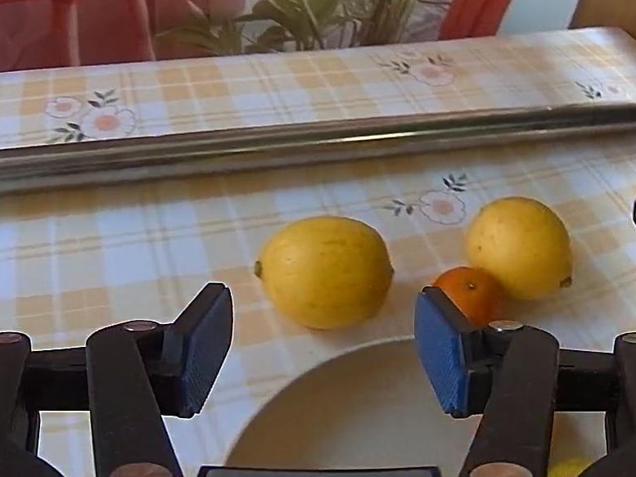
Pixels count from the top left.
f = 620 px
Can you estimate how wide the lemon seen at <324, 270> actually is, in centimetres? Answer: ~6 centimetres
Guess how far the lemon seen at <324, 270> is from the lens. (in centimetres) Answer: ~27 centimetres
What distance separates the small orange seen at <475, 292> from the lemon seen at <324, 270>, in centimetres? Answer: ~8 centimetres
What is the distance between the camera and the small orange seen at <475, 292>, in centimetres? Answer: ~29 centimetres
